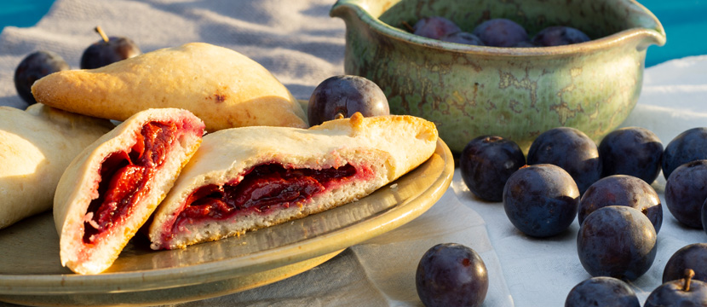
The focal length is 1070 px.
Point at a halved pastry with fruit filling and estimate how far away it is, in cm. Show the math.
Location: (285, 175)
Edges: (155, 213), (436, 131)
Apparent span = sqrt((436 - 155)^2 + (213 - 131)^2) = 293 px
Physical span ≈ 12.4 cm
Distance from the camera = focal length * physical span / apparent span = 1070 * 12.4 / 293 = 45.3 cm
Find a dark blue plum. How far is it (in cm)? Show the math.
Location: (346, 99)
Edges: (307, 104), (384, 95)
Apparent span = sqrt((384 - 307)^2 + (104 - 95)^2) = 78 px
Physical span ≈ 3.7 cm
Distance from the camera = focal length * physical span / apparent span = 1070 * 3.7 / 78 = 50.8 cm
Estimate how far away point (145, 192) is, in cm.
42.7
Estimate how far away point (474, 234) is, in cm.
49.5
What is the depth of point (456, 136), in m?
0.57
